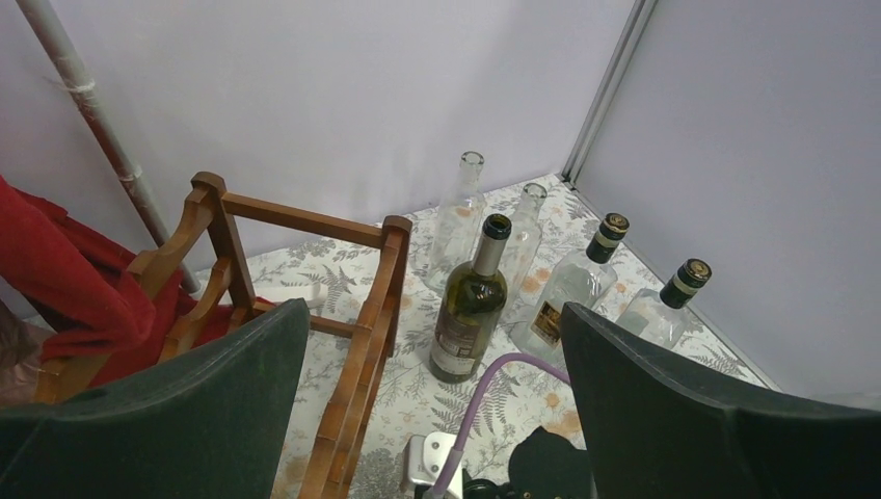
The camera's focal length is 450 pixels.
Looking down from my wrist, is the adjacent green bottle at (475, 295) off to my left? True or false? False.
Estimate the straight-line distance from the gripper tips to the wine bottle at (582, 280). 42.0 centimetres.
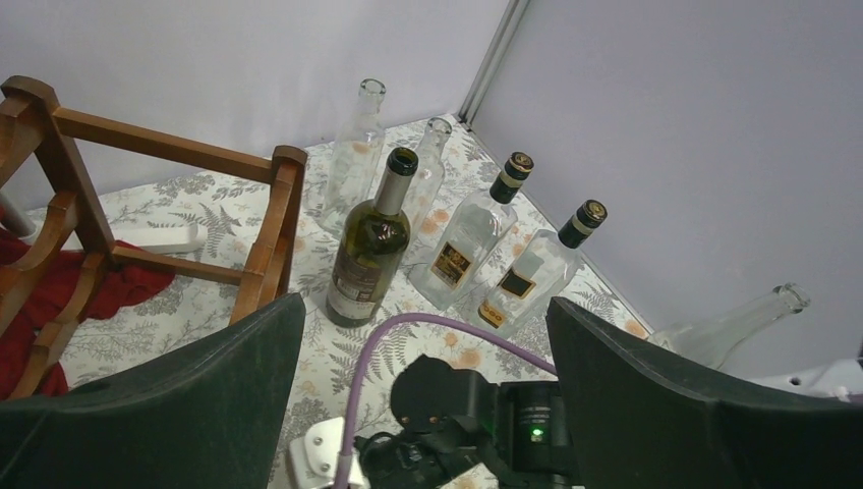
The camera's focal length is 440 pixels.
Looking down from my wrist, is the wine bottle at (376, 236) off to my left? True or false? True.
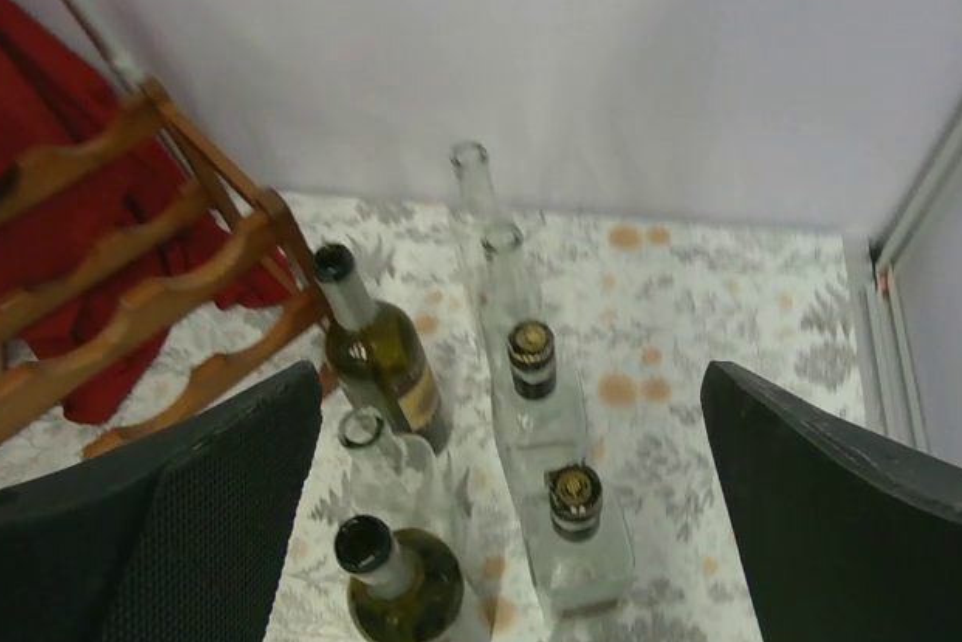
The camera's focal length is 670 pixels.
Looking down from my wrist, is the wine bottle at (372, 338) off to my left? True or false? True.
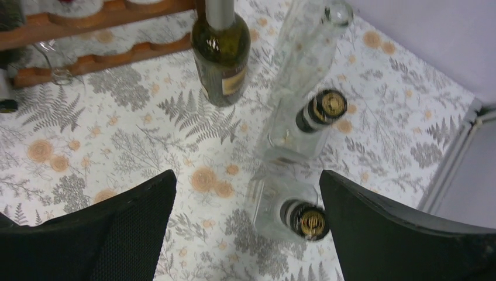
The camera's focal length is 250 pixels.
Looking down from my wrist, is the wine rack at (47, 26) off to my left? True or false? True.
